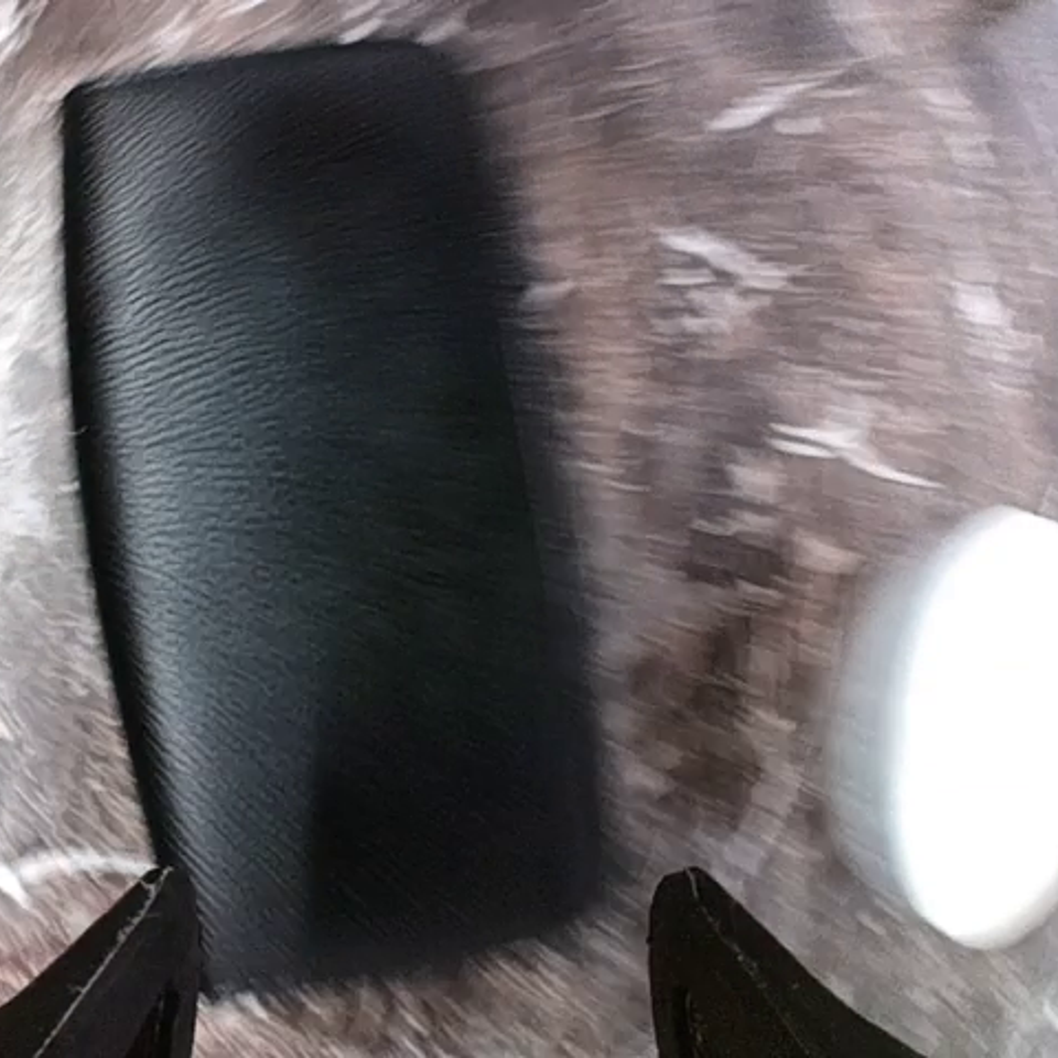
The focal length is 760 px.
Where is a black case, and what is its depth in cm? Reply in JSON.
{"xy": [322, 483], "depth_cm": 15.9}
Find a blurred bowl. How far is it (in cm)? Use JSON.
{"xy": [984, 730], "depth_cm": 14.8}
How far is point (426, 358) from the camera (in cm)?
16.7
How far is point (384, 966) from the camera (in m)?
0.161
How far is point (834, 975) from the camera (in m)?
0.208
